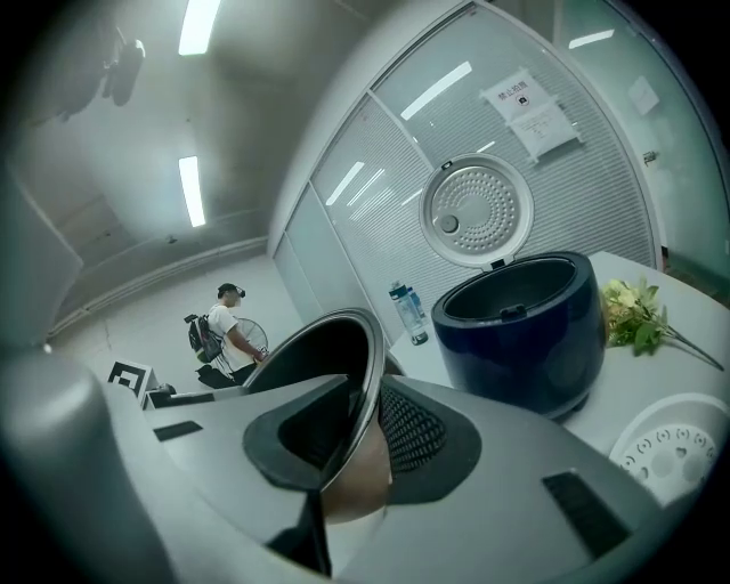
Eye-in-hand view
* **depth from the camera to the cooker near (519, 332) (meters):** 0.14
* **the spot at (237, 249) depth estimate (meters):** 2.79
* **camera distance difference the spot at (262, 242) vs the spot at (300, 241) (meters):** 0.80
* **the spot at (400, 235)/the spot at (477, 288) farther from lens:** spot at (400, 235)
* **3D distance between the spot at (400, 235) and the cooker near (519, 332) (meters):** 1.20
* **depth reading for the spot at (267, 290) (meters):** 3.12
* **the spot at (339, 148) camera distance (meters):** 1.28
